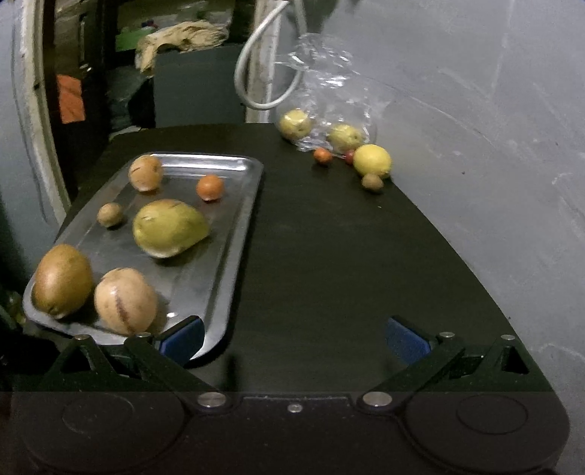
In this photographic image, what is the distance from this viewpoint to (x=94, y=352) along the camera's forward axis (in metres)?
0.07

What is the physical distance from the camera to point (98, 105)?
45.90 inches

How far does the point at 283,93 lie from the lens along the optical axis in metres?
0.76

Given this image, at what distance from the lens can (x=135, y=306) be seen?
0.17 m

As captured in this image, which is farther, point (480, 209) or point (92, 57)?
point (92, 57)

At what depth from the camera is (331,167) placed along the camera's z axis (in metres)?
0.44

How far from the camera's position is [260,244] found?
0.28 m

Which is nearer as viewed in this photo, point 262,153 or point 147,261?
point 147,261

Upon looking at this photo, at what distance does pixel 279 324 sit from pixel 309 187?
0.707 ft

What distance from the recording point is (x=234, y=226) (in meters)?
0.29

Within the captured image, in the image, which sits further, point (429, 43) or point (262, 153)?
point (262, 153)

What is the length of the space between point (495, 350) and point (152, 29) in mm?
2082

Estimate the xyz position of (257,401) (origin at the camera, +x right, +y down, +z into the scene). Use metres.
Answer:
(-0.008, 0.035, 0.054)

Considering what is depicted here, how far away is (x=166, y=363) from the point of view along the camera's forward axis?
0.07 m

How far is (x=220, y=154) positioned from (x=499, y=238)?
382 millimetres

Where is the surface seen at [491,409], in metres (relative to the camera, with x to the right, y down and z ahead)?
(0.043, 0.037, 0.041)

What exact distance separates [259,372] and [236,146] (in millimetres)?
376

